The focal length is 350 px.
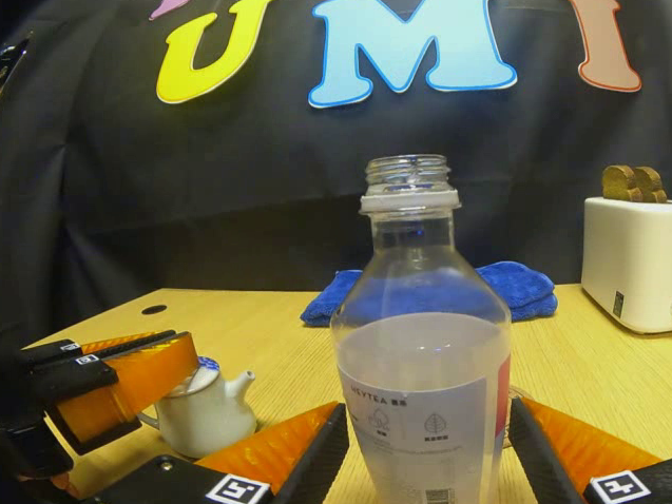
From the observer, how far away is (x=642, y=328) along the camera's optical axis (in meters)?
0.23

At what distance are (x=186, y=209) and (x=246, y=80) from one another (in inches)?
12.68

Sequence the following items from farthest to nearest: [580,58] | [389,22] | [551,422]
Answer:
[389,22]
[580,58]
[551,422]

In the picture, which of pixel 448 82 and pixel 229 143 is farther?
pixel 229 143

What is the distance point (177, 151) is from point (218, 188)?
0.15 metres

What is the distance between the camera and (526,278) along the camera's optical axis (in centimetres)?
38.7

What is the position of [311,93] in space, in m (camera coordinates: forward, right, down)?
(0.538, -0.061, -0.315)

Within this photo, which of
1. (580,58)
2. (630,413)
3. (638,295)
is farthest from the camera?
(580,58)

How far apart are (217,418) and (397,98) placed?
52.5 centimetres

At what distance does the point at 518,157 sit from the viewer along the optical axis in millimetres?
434

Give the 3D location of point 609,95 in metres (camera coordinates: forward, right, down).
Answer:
(0.348, 0.410, -0.302)

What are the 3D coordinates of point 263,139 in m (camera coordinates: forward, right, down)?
(0.591, -0.147, -0.233)

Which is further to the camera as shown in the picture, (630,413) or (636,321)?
(636,321)

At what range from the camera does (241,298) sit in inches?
24.90

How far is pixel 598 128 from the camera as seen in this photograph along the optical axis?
37.1cm

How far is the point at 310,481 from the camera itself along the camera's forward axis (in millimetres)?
89

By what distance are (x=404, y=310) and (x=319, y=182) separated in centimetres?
49.5

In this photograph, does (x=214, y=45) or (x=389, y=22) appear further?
(x=214, y=45)

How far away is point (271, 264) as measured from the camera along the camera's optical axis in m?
0.64

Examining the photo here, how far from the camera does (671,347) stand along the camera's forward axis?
18.8cm

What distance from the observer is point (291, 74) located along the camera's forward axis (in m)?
0.55

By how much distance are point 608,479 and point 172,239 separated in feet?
2.61

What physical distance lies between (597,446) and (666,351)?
0.25 metres
